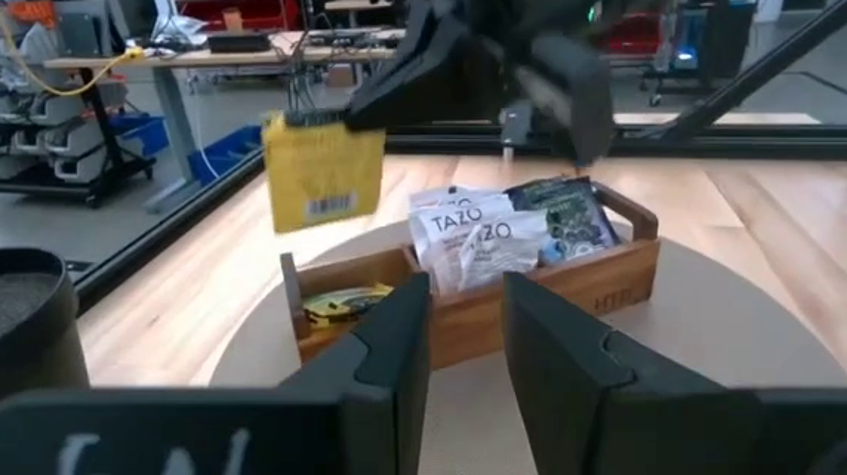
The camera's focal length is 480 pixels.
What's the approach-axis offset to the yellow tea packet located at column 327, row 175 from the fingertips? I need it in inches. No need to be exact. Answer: 6 in in the pointing direction.
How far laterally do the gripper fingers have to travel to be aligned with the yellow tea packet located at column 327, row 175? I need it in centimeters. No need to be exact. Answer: Something like 6 cm left.
